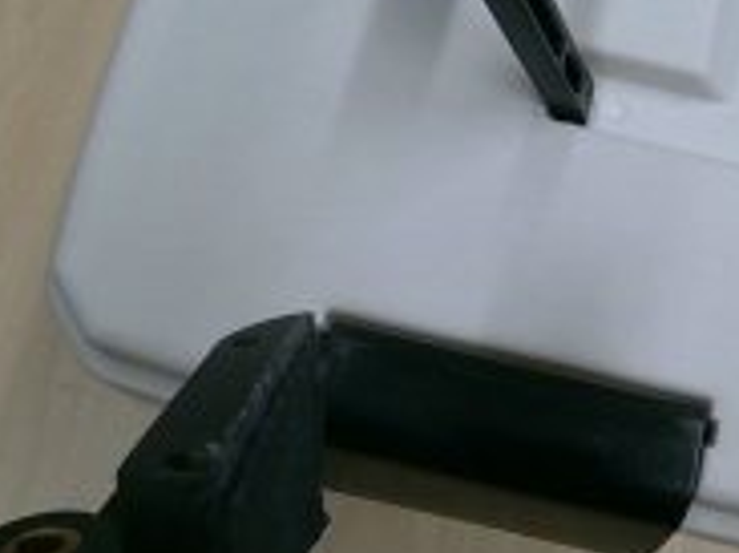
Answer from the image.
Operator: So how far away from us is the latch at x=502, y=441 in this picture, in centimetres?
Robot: 14.7 cm
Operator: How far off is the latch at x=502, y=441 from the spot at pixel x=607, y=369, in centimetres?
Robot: 2.2 cm
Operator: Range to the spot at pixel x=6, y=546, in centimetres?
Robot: 7.0 cm
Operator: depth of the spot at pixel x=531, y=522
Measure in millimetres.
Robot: 159 mm
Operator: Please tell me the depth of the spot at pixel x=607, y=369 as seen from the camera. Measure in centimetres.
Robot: 14.9 cm
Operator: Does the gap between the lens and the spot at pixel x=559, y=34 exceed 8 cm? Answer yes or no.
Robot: Yes
